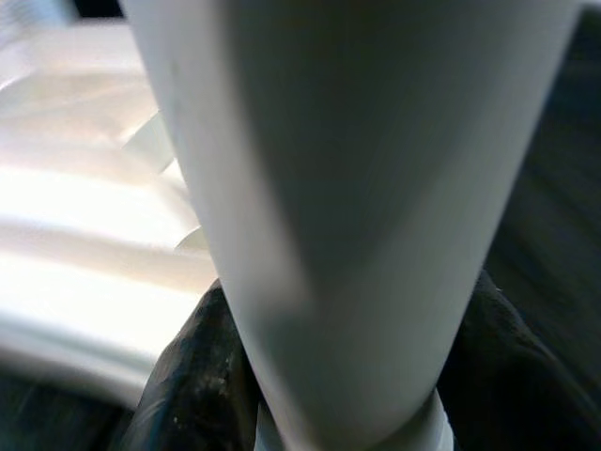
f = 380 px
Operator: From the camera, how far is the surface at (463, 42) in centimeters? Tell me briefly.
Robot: 4.1cm.
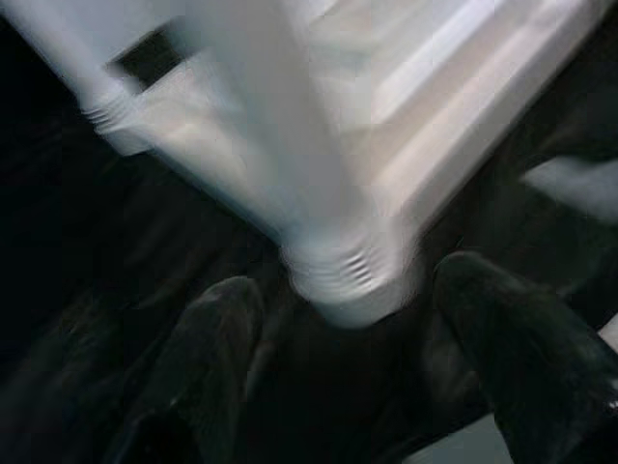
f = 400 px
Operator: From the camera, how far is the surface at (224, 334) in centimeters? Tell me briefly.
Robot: 7.6cm.
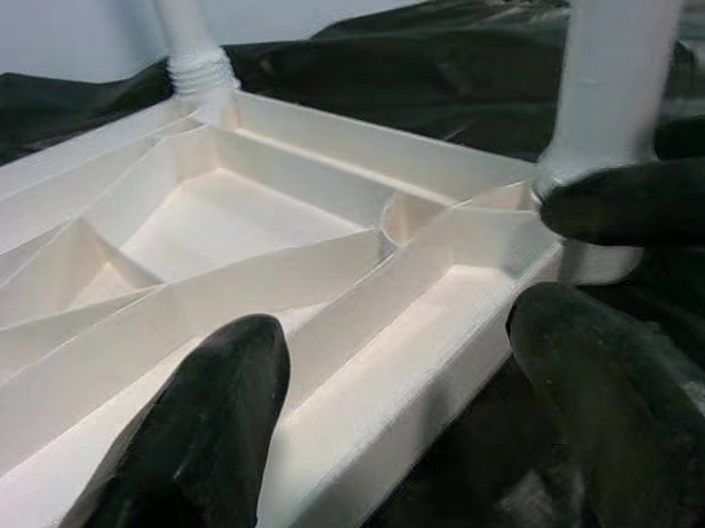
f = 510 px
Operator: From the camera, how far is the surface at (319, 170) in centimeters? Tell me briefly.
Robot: 28.7cm.
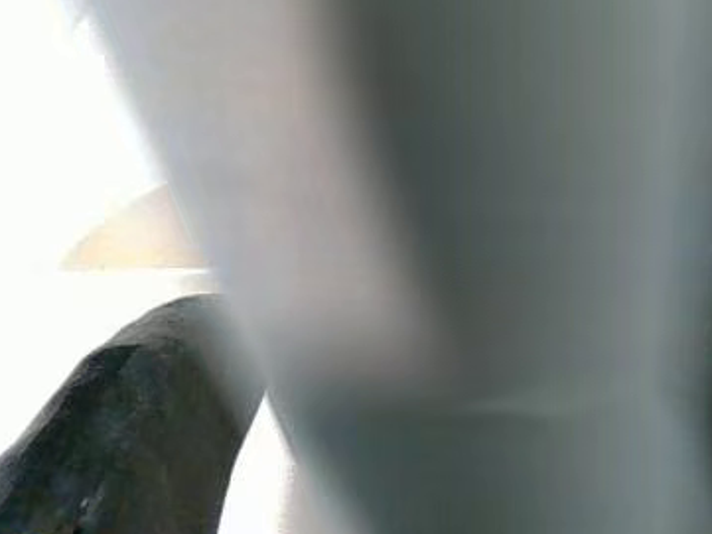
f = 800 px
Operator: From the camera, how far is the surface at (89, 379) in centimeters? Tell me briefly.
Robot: 7.3cm.
